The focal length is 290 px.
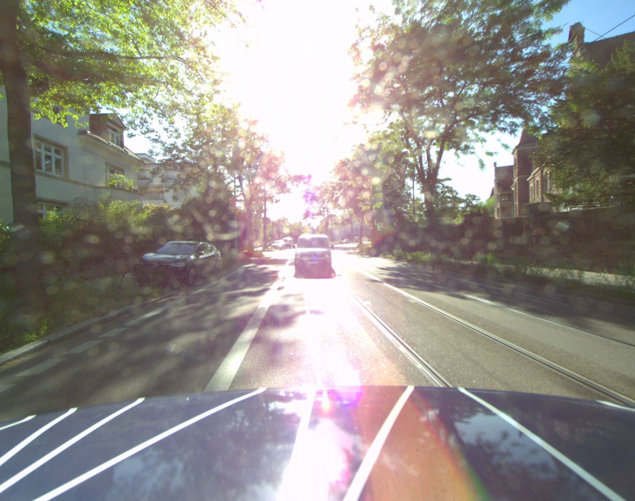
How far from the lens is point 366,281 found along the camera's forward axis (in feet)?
36.3

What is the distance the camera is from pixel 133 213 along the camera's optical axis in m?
18.9

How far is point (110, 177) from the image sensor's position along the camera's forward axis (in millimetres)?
19997

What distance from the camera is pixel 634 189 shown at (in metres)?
16.9

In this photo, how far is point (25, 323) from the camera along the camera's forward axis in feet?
16.9

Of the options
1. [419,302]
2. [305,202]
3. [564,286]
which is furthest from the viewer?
[305,202]

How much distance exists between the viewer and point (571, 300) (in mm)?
7347

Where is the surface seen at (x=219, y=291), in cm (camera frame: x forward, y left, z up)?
(1000, 342, -141)

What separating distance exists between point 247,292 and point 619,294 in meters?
9.65

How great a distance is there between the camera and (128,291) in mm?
8083

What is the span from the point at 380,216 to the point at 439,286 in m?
33.7

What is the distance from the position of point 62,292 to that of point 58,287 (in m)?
0.11

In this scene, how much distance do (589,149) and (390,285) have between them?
38.2ft

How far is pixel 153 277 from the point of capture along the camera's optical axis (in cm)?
950

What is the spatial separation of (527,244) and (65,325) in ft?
53.7

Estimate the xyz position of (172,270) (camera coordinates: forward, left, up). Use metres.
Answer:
(9.65, 4.91, -0.68)

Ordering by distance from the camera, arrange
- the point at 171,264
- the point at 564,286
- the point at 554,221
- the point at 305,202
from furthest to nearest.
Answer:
1. the point at 305,202
2. the point at 554,221
3. the point at 171,264
4. the point at 564,286

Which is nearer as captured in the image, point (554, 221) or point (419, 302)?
point (419, 302)

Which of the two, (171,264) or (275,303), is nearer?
(275,303)

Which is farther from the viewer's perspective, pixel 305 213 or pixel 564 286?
pixel 305 213

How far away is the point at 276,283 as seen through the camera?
1122 cm

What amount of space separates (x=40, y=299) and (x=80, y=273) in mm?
6137

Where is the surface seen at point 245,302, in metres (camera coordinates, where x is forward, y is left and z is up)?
(7.99, 2.00, -1.43)
